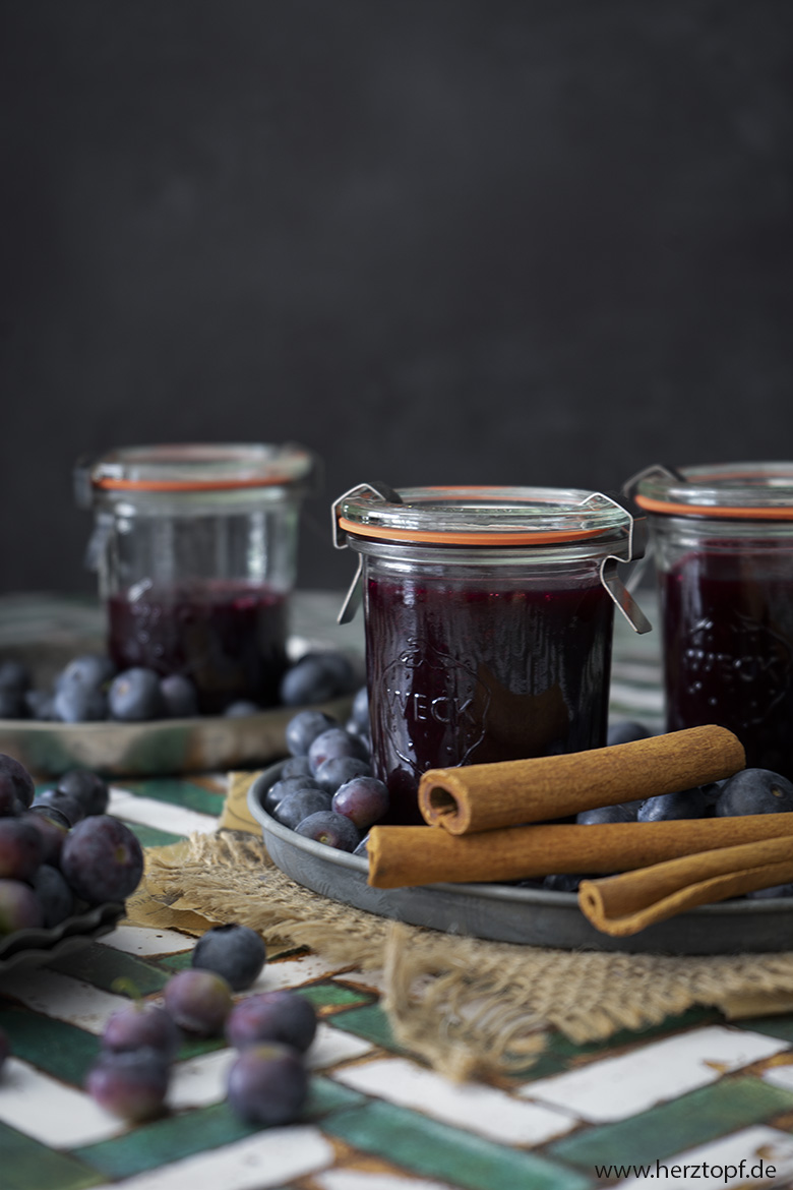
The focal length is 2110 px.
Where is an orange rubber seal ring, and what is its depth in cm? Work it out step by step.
Location: (465, 536)
Edges: (339, 526), (598, 536)
Span in the image = √((598 − 339)² + (536 − 526)²) = 259 px
Actual span ≈ 6.2 cm
Distance = focal length × actual span ÷ span in the image = 2110 × 6.2 ÷ 259 = 50.5 cm
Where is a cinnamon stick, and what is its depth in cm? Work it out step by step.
Location: (575, 779)
Edges: (419, 806), (742, 749)
Span in the image = √((742 − 419)² + (806 − 749)²) = 328 px
Actual span ≈ 7.6 cm
Distance = focal length × actual span ÷ span in the image = 2110 × 7.6 ÷ 328 = 48.9 cm
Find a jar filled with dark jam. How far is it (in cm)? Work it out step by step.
Location: (482, 623)
Edges: (420, 819), (512, 488)
Span in the image = √((512 − 420)² + (819 − 488)²) = 344 px
Actual span ≈ 8.4 cm
Distance = focal length × actual span ÷ span in the image = 2110 × 8.4 ÷ 344 = 51.5 cm
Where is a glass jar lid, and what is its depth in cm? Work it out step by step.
Location: (478, 516)
Edges: (336, 513), (630, 518)
Span in the image = √((630 − 336)² + (518 − 513)²) = 294 px
Actual span ≈ 7.2 cm
Distance = focal length × actual span ÷ span in the image = 2110 × 7.2 ÷ 294 = 51.7 cm
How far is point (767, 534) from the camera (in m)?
0.553
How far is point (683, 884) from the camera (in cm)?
46.4
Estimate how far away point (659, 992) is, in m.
0.452
